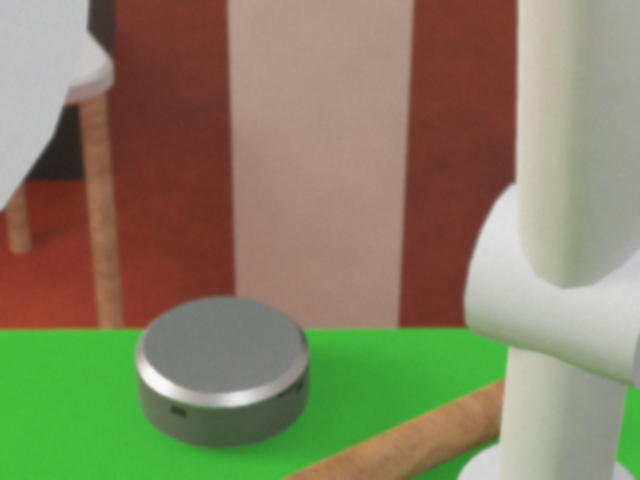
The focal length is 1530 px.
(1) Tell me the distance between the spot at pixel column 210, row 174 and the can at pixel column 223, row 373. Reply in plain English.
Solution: The straight-line distance between the spot at pixel column 210, row 174 and the can at pixel column 223, row 373 is 157.8 centimetres.
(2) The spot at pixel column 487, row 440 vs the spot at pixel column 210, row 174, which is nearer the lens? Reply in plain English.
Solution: Of the spot at pixel column 210, row 174 and the spot at pixel column 487, row 440, the one nearer the lens is the spot at pixel column 487, row 440.
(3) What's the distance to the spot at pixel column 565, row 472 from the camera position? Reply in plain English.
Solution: The distance from the camera to the spot at pixel column 565, row 472 comes out to 62.0 centimetres.
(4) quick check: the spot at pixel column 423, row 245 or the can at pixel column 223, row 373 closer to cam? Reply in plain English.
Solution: Of the spot at pixel column 423, row 245 and the can at pixel column 223, row 373, the lower depth value goes to the can at pixel column 223, row 373.
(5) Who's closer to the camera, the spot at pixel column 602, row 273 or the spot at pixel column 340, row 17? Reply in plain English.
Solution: Between the spot at pixel column 602, row 273 and the spot at pixel column 340, row 17, the lens is nearest to the spot at pixel column 602, row 273.
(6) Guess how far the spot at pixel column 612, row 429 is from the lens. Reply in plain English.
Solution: The range from the camera to the spot at pixel column 612, row 429 is 61.7 centimetres.
